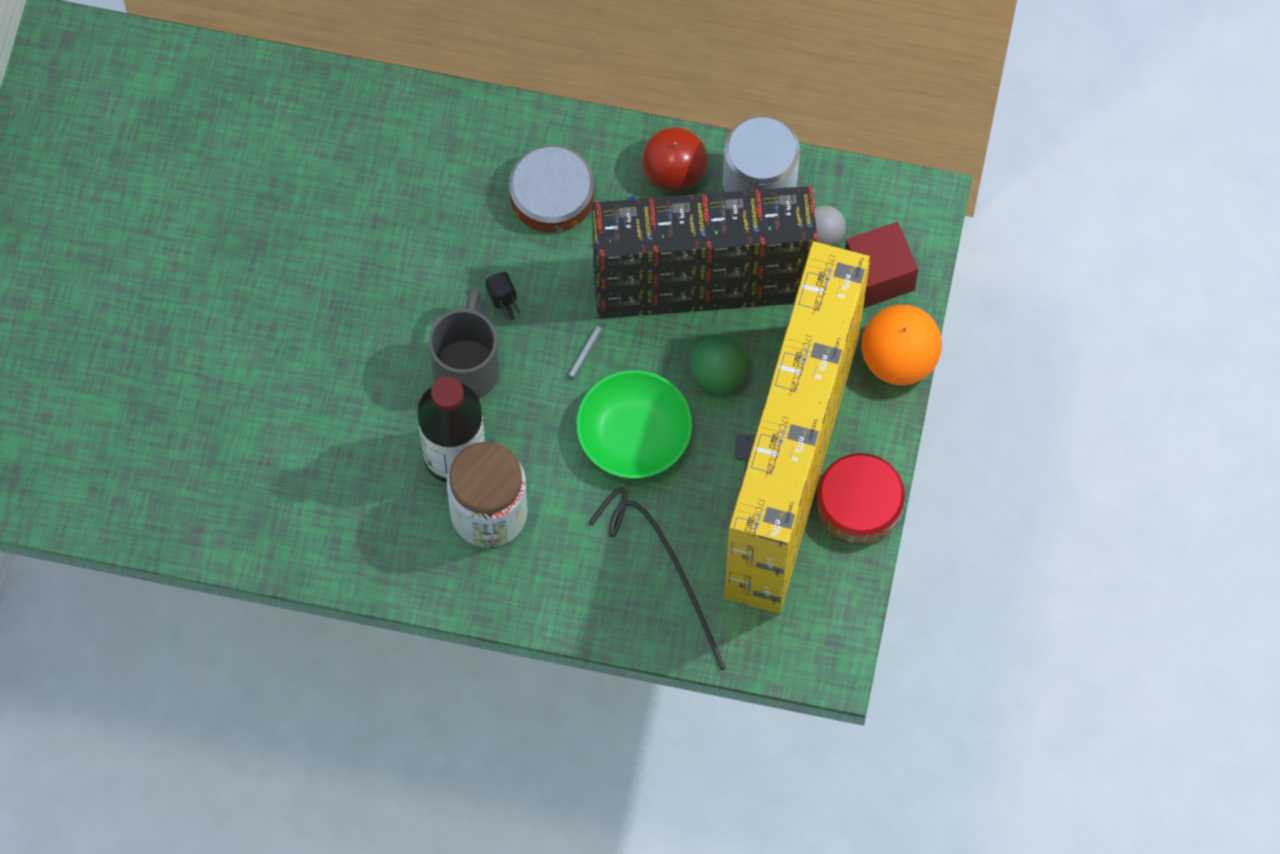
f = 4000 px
i need the depth for pixel [650, 401]
About 12.9 ft from the camera.
does the camera sit more than 17 ft from the ball seen at [719, 363]
(Y/N)
N
Need depth of the box seen at [795, 427] from the camera.
I'd say 12.2 ft.
How far does the jar seen at [487, 494] lie from the point of view of this shot?
It's about 12.5 ft away.
